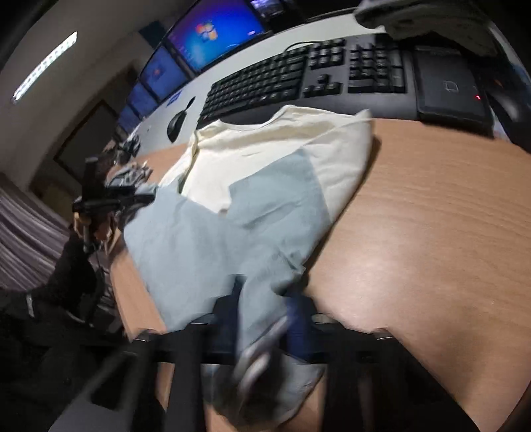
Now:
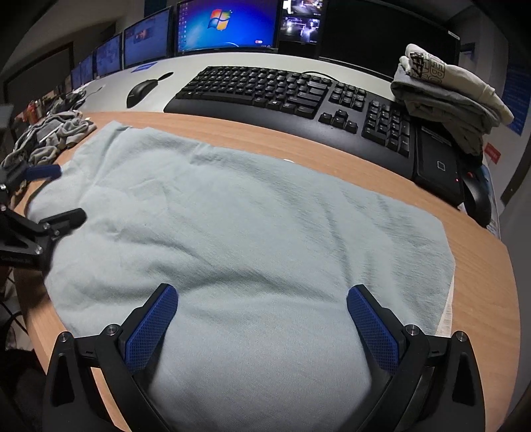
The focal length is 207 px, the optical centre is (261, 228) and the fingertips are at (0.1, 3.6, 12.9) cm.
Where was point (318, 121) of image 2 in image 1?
[304, 98]
